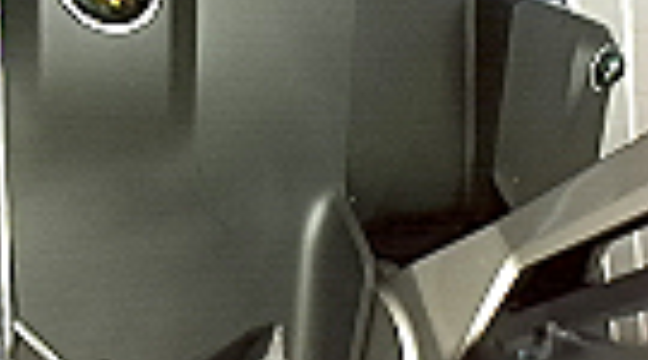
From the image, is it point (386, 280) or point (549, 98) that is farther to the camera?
point (549, 98)

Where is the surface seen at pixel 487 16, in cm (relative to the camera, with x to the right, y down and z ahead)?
(17.2, -17.2, 44.8)

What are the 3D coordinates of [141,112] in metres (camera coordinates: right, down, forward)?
(-0.110, -0.041, 0.260)

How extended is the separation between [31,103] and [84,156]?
0.038 m

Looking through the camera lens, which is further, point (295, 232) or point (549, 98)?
point (549, 98)

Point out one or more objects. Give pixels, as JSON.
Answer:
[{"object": "angular grey jointed bar", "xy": [568, 218]}]

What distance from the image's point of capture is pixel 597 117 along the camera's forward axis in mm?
556

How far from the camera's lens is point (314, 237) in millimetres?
339

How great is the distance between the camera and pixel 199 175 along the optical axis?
0.942 ft

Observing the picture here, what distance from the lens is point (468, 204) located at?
48.3cm

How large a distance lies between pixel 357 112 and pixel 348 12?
0.093 m

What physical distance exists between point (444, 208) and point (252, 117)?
25.3cm

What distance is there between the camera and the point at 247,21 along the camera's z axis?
282 mm

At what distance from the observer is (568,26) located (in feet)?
1.568

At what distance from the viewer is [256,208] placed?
313 millimetres

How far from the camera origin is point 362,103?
391 mm

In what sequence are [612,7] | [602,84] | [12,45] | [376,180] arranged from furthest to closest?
[612,7] → [602,84] → [376,180] → [12,45]

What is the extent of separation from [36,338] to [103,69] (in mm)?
160
